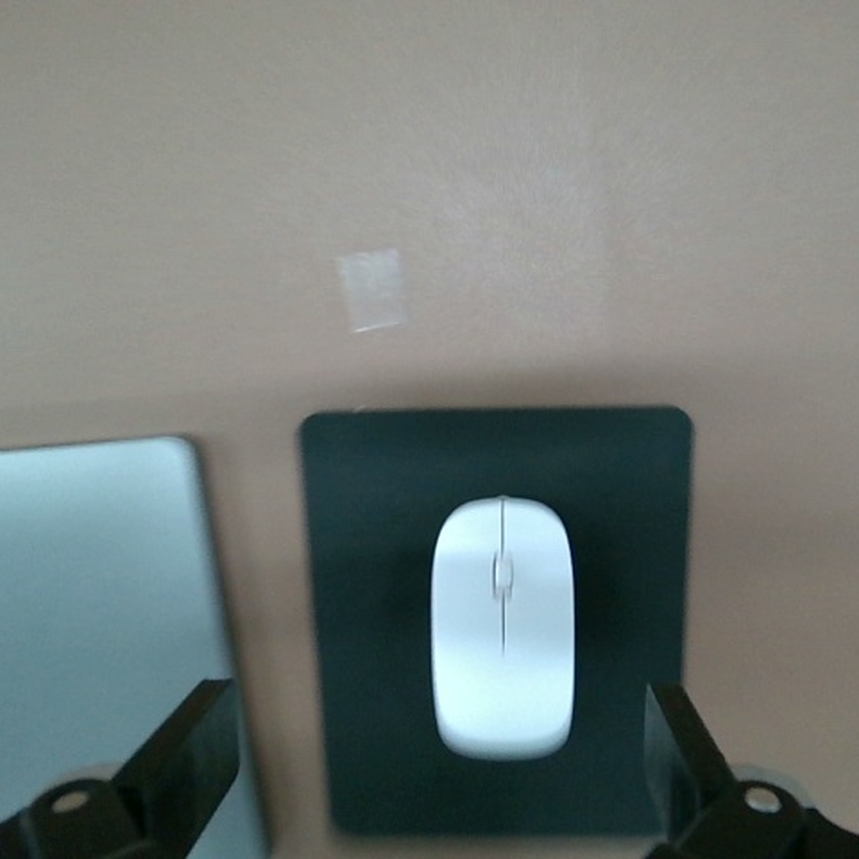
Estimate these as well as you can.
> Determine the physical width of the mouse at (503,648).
Around 6.0 cm across.
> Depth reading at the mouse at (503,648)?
About 29.4 cm from the camera.
